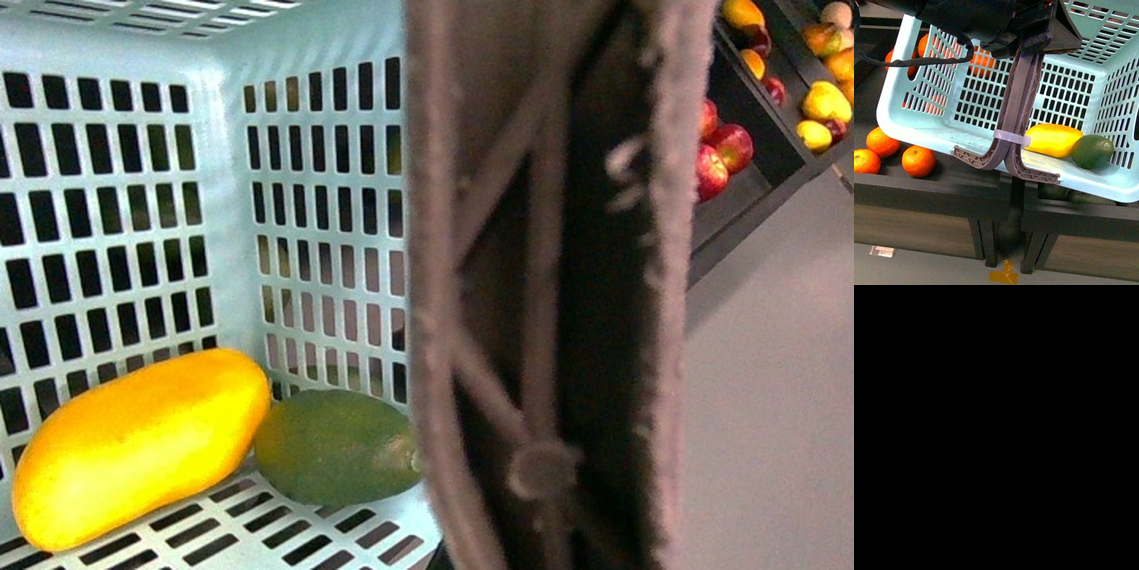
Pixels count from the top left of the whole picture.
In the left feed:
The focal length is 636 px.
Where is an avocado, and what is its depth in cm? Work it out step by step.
Position in the image: (338, 446)
Edges: (321, 389), (349, 506)
Size in pixels = √((349 - 321)² + (506 - 389)²) = 120 px
Actual size ≈ 5.7 cm
Depth = focal length · actual size / size in pixels = 636 · 5.7 / 120 = 30.2 cm
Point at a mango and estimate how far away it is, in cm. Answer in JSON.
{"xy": [137, 446], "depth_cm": 26.5}
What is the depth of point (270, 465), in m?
0.30
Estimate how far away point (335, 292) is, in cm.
30.4
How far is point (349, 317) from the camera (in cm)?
30.4
